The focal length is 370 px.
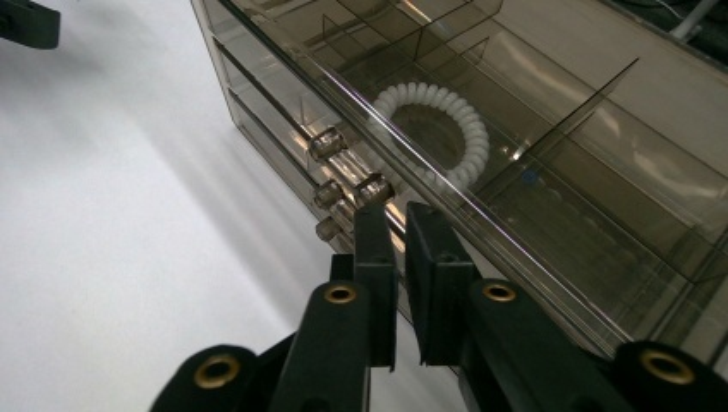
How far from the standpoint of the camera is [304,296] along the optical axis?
0.641 ft

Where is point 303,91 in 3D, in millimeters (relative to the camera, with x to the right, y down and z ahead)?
(-20, -38, 126)

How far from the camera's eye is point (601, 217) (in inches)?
8.33

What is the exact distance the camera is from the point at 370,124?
116 millimetres

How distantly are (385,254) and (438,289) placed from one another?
0.51 inches

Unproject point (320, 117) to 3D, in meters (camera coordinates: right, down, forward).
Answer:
(-0.014, -0.029, 0.121)

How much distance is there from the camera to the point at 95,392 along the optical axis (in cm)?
17.0

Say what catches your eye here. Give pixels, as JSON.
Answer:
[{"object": "small clear round drawer knobs", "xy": [328, 141]}, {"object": "white coiled ring", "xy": [447, 129]}]

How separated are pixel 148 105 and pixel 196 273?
0.423ft

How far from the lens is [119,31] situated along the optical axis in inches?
11.08

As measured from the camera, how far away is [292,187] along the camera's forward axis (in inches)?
8.65

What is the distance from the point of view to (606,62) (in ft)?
0.577

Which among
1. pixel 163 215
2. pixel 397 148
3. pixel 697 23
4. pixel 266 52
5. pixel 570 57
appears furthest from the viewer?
pixel 697 23

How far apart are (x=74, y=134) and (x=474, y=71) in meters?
0.256

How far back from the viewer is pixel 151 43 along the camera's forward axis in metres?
0.278

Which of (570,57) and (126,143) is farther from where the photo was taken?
(126,143)

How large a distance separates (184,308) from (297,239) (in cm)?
6.7

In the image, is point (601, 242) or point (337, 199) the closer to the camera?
point (337, 199)
